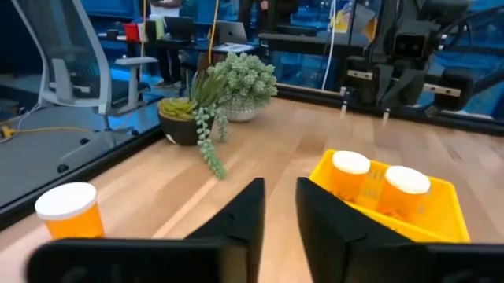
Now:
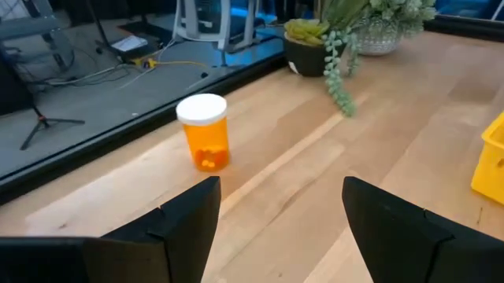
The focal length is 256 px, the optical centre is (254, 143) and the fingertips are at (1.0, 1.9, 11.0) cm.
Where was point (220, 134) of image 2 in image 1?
[91, 221]
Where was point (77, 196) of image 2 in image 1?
out of view
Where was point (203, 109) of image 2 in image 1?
[67, 201]
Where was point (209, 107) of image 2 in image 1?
[74, 197]
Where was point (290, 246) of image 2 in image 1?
out of view
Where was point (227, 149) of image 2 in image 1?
[102, 232]
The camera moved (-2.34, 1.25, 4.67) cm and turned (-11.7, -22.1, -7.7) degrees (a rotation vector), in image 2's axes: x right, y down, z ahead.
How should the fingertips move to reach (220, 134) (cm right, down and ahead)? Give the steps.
Same point in image 1: (91, 221)
Lens distortion: small, but the point shifts too little to triangulate reliably
Depth ~ 23.4 cm
Right of the camera = (x - centre x) * depth / focal length = (220 - 254) * 23.4 / 256 = -3.1 cm
Down from the camera = (y - centre y) * depth / focal length = (134 - 143) * 23.4 / 256 = -0.8 cm
From the fingertips = (right, down, depth) - fingertips = (-3.1, -0.8, 23.4) - (1.0, 1.9, 11.0) = (-4.1, -2.7, 12.4) cm
Between the fingers? no
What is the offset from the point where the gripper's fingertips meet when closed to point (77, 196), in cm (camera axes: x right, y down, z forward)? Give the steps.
Same point in image 1: out of view, so can't triangulate
Depth ~ 23.1 cm
Right of the camera ~ -16.2 cm
Down from the camera ~ 4.8 cm
From the fingertips = (right, down, depth) - fingertips = (-16.2, 4.8, 23.1) - (1.0, 1.9, 11.0) = (-17.2, 2.9, 12.1) cm
Between the fingers? no
